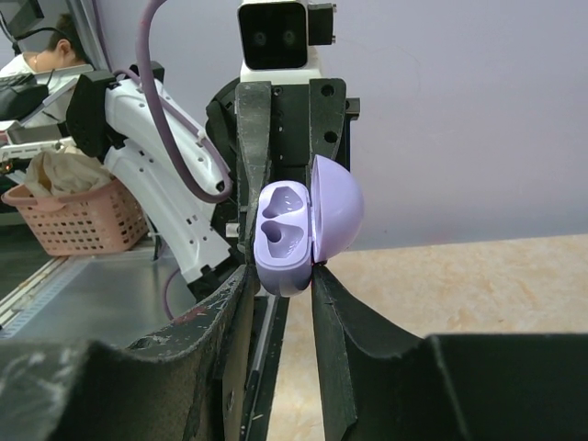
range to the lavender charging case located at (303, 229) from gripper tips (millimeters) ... 25
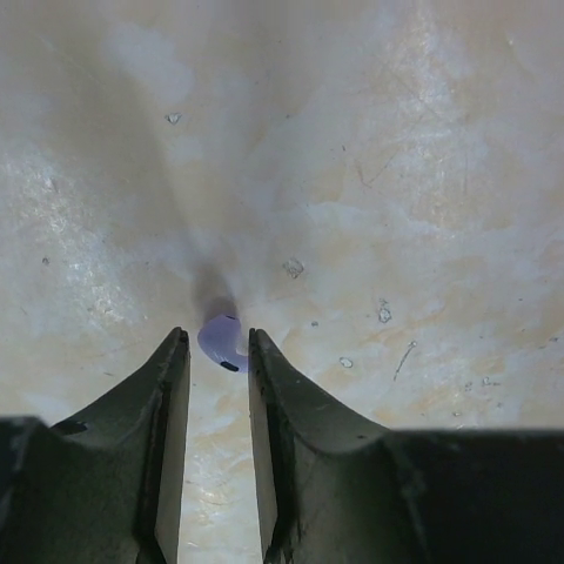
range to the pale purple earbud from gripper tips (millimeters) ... 13
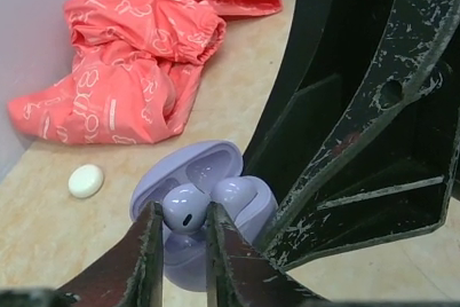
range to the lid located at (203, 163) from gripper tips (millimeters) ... 24
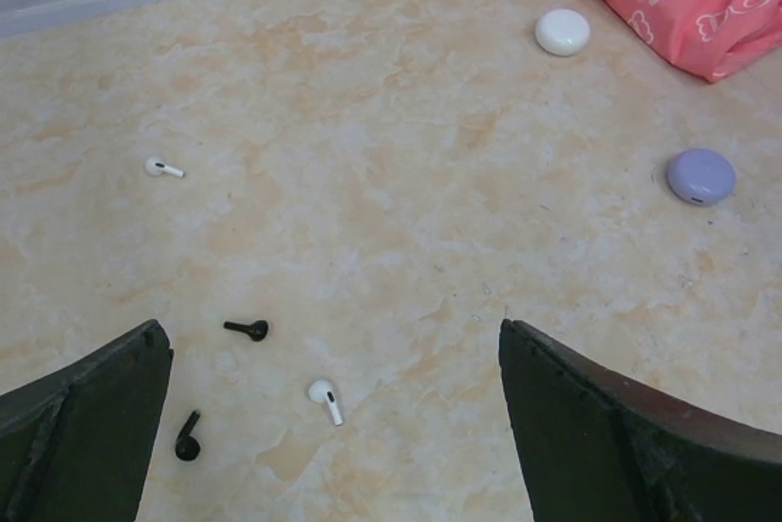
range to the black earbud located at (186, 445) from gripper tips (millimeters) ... 257
